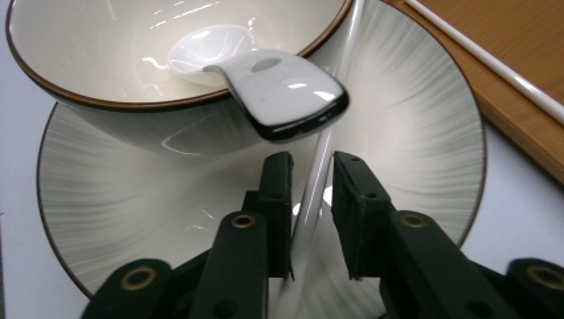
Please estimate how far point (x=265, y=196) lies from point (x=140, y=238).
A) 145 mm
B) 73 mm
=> B
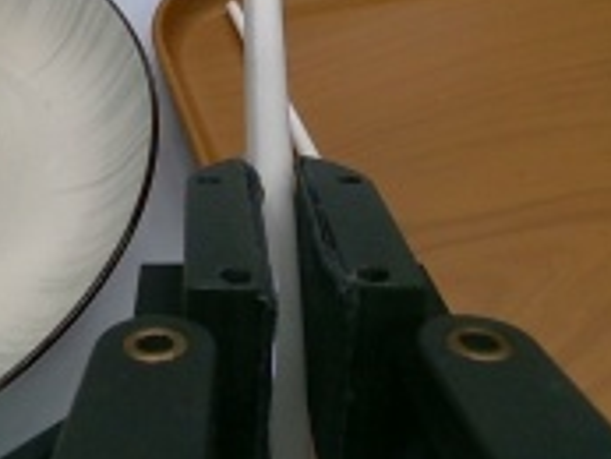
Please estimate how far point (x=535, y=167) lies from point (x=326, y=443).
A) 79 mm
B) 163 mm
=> B
